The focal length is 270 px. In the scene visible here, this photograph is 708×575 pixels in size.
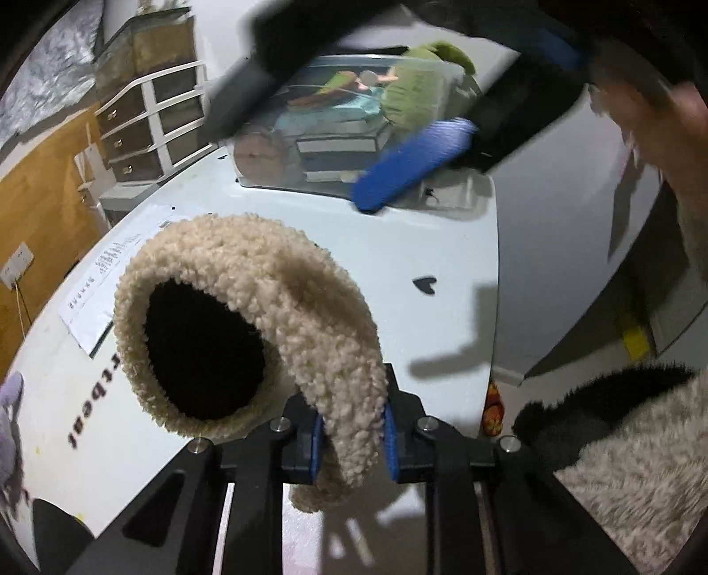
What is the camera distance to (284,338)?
2.83 inches

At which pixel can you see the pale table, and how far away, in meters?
(354, 248), 0.304 meters

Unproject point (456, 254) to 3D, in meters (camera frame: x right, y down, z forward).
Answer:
(0.122, -0.056, 0.295)

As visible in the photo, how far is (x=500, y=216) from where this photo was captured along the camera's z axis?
51.1cm

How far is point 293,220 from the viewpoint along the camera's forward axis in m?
0.344

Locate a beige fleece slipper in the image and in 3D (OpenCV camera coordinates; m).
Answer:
(266, 310), at (-0.023, 0.002, 0.071)

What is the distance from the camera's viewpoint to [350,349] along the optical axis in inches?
3.11

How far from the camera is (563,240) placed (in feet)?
1.543

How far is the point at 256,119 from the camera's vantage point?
30.0 cm

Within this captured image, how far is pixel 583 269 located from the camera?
0.490 meters

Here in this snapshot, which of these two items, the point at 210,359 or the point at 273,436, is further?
the point at 210,359

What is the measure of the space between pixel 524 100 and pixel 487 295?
214mm

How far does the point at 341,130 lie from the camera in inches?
11.21

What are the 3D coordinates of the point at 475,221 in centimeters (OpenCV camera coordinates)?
(17.3, -11.5, 34.0)

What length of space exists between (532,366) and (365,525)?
0.980 metres

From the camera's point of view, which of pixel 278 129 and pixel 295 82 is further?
pixel 278 129

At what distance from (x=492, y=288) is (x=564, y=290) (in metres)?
0.515

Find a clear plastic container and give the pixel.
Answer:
(310,133)

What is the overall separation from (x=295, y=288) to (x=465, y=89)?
0.361m

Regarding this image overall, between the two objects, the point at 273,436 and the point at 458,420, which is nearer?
the point at 273,436
